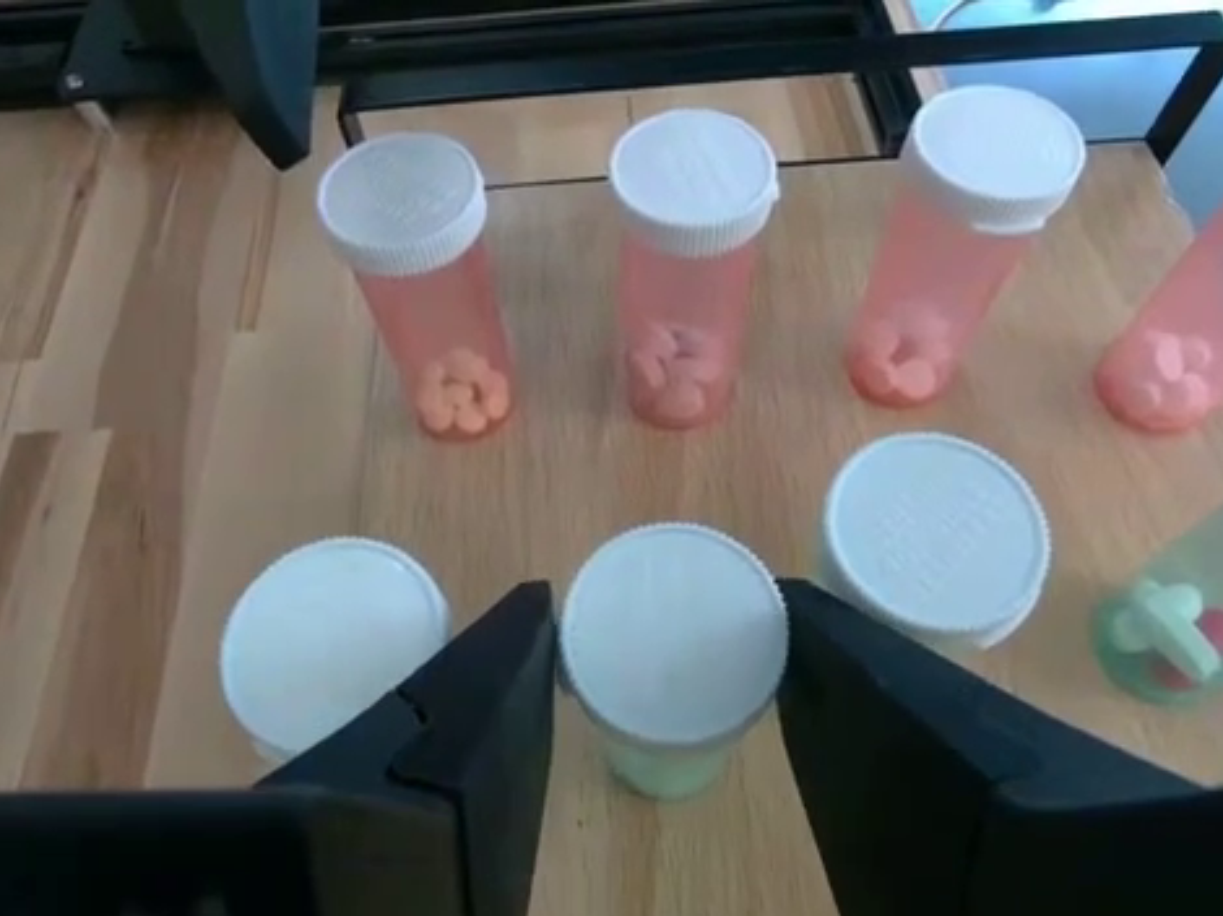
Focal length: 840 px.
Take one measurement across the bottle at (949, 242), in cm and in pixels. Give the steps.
Actual size ~ 6.4 cm
Edges: (871, 398), (1025, 91)
Size in pixels = sqrt((1025 - 871)**2 + (398 - 91)**2) = 343 px
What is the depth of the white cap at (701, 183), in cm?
12.8
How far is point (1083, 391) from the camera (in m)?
0.180
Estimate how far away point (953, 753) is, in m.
0.063
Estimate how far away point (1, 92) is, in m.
0.466
